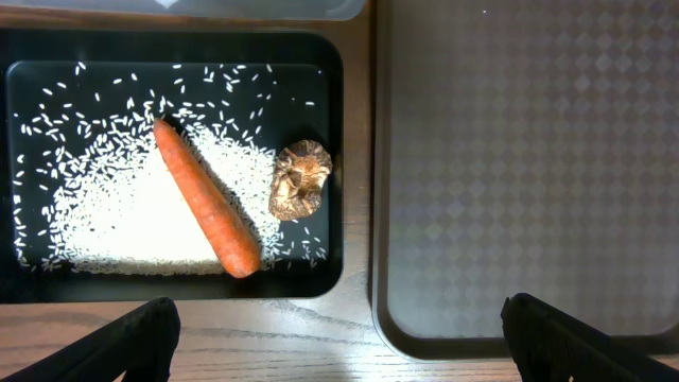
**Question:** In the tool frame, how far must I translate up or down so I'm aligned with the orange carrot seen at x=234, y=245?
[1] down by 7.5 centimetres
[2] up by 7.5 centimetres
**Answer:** 1

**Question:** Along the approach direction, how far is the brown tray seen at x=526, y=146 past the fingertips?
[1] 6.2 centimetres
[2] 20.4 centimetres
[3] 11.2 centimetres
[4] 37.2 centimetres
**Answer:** 2

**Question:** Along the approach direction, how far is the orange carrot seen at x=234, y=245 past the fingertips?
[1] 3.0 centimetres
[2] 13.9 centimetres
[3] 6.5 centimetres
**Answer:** 2

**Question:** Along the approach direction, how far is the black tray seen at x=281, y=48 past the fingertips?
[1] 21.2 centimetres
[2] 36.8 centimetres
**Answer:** 1

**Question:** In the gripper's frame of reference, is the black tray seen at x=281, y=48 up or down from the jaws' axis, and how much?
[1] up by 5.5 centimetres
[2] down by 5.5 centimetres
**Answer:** 1

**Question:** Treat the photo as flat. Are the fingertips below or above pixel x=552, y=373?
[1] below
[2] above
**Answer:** 2

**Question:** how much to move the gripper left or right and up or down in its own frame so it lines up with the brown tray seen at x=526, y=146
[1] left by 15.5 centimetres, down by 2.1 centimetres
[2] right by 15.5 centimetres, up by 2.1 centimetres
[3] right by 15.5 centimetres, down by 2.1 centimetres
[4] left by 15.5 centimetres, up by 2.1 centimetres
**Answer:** 3

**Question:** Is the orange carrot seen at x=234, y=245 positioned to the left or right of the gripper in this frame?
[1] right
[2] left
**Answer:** 2

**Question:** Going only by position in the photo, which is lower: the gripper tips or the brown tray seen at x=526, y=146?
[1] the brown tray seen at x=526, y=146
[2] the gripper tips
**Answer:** 2

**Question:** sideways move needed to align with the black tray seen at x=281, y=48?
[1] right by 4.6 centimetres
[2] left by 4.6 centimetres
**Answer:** 2

